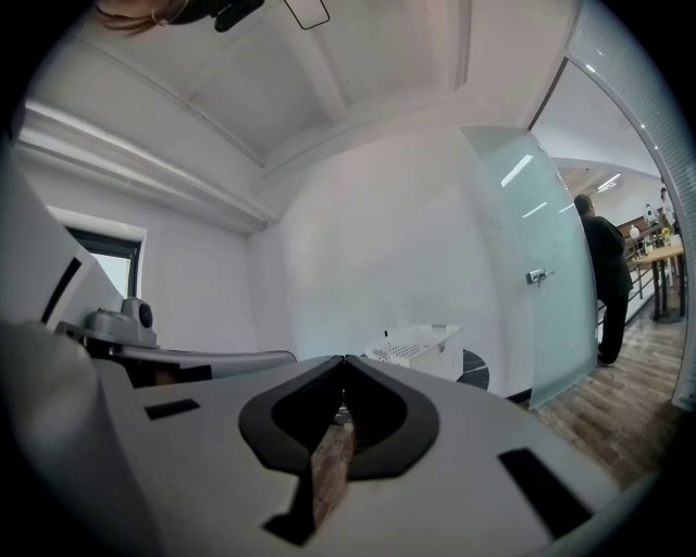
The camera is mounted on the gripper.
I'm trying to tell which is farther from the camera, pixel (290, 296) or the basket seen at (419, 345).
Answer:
Pixel (290, 296).
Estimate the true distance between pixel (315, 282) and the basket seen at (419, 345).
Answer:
3.1 feet.
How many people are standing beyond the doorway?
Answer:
One.
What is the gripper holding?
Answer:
Nothing that can be seen.
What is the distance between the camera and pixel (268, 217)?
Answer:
5.0 feet.
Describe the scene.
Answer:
A wide-angle view shows a white-walled room with a frosted glass door standing open on the right. A white basket sits beyond the black gripper jaws, and a window is on the left. Through the doorway, a person in dark clothes stands on a wood-look floor near a table.
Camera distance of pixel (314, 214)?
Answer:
4.7 feet.
